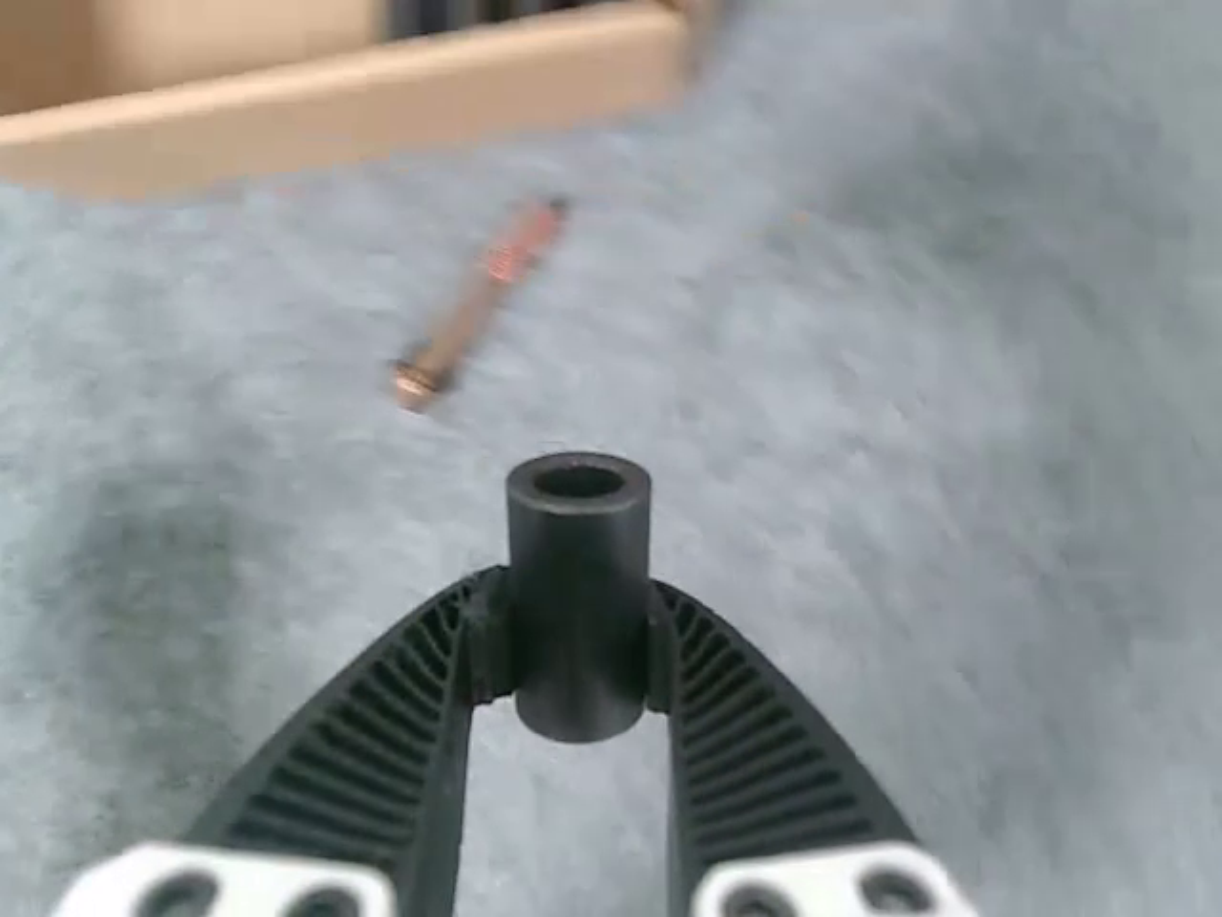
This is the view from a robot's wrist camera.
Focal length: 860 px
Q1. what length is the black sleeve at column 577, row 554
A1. Approximately 4.2 cm.

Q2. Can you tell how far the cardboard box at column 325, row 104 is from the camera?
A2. It's about 21.1 cm away.

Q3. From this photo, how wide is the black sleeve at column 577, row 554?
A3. Roughly 2.0 cm.

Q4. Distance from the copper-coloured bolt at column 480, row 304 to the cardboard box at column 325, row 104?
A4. The distance is about 7.3 cm.

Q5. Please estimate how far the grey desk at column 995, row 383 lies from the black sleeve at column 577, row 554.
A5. 19.2 cm

